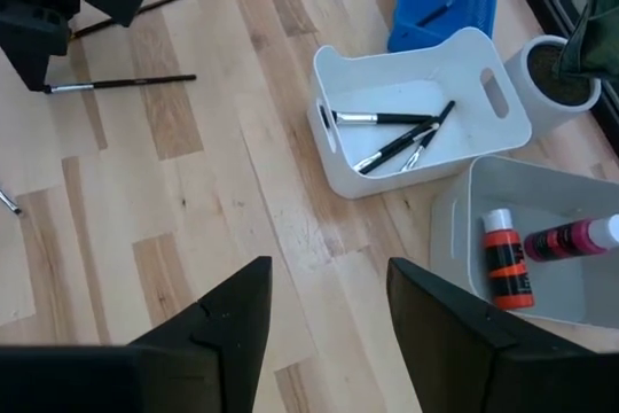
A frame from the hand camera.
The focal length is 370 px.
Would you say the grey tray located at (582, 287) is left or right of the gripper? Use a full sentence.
The side of the gripper that the grey tray located at (582, 287) is on is the right.

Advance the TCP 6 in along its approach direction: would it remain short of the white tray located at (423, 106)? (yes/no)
Yes.

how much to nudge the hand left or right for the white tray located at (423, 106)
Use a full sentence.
Relative to the jaws, the side-to-side position of the white tray located at (423, 106) is 13.9 cm to the right.

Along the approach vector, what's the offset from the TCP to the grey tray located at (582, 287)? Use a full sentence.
Along the gripper's pointing direction, the grey tray located at (582, 287) lies ahead of the fingertips by 25.3 cm.

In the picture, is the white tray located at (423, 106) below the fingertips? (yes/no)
No.

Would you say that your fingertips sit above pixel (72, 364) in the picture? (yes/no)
Yes.

